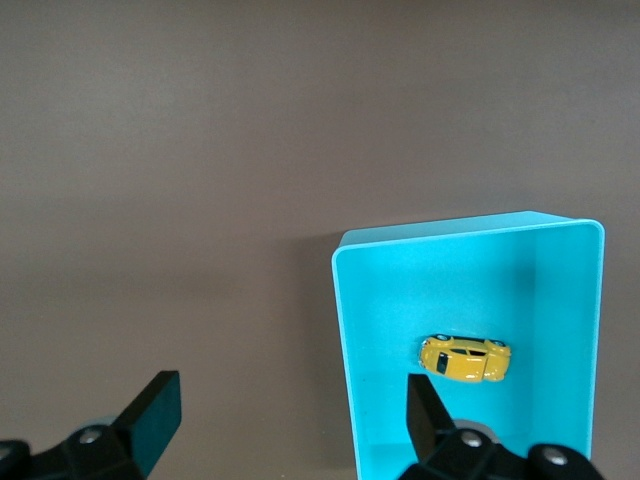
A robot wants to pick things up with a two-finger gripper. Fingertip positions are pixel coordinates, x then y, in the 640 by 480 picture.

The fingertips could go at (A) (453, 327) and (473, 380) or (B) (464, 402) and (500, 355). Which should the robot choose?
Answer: A

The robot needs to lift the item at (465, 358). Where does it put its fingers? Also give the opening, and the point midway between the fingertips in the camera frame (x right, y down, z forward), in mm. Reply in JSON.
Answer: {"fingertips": [[447, 379], [483, 330]], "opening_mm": 77, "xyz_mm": [174, 139, 471]}

